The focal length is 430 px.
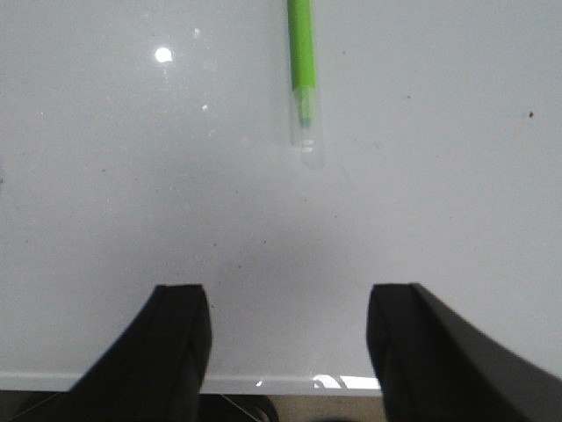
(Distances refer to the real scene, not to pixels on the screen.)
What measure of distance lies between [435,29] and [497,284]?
0.569 feet

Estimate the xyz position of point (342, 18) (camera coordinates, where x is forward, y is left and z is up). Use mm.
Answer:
(301, -44, 126)

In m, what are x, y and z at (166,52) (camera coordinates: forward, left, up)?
(0.297, 0.077, 0.101)

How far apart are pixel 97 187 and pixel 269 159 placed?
0.111m

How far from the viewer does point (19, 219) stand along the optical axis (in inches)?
10.79

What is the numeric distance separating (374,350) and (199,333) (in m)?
0.042

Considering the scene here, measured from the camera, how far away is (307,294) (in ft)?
0.867

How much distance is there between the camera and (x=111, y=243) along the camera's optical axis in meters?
0.271

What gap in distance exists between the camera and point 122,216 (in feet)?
0.900

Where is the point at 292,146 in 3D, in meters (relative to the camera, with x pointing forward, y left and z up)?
(0.283, -0.009, 0.036)

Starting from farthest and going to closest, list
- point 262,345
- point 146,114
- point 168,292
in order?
point 146,114, point 262,345, point 168,292

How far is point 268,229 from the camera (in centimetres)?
27.2

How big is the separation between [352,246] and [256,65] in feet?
0.450

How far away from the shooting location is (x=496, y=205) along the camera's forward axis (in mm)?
274

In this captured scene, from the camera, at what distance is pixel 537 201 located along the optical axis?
0.898 ft

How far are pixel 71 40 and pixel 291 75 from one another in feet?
0.501

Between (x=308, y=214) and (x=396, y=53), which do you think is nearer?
(x=308, y=214)

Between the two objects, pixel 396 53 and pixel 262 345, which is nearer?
pixel 262 345

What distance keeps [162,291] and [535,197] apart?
255 mm

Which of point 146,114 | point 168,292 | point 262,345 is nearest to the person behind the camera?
point 168,292

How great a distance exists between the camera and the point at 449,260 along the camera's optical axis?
26.7 centimetres

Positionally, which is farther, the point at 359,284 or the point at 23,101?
the point at 23,101

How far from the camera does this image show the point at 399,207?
0.274 m
